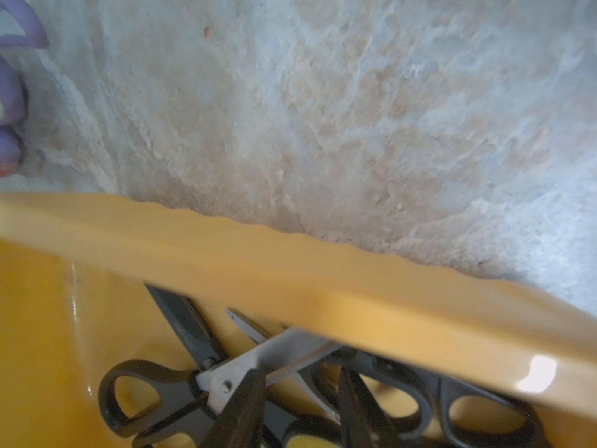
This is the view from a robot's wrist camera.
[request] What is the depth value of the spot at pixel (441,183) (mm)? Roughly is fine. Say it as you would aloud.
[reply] seventy-nine millimetres
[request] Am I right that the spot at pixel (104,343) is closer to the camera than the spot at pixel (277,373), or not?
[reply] no
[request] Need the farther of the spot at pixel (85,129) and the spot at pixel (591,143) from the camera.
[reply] the spot at pixel (85,129)
